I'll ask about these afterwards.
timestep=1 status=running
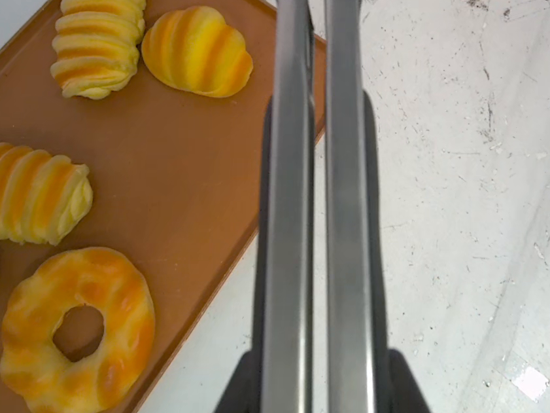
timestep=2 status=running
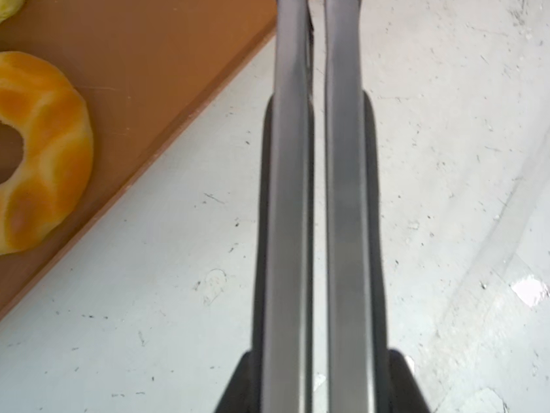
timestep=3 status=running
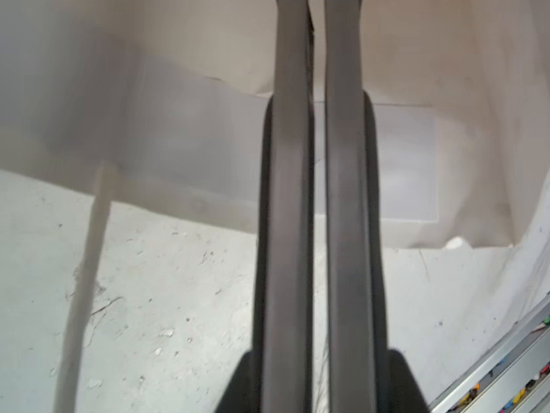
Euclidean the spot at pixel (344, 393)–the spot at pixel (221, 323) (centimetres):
20.0
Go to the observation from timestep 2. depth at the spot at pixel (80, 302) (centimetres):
27.3
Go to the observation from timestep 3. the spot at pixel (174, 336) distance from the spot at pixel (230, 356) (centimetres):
3.4
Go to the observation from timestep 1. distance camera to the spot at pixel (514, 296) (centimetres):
34.2
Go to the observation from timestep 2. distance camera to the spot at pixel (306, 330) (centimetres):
7.4
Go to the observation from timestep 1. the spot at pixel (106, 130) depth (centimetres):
38.6
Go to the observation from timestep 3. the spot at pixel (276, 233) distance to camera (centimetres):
8.0
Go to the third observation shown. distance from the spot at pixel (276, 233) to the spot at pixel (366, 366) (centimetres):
2.5
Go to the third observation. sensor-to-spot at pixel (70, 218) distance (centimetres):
23.7
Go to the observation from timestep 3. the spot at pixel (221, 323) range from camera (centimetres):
26.6
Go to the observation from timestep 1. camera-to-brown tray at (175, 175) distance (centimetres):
37.6
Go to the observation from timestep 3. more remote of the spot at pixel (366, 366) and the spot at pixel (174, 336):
spot at pixel (174, 336)
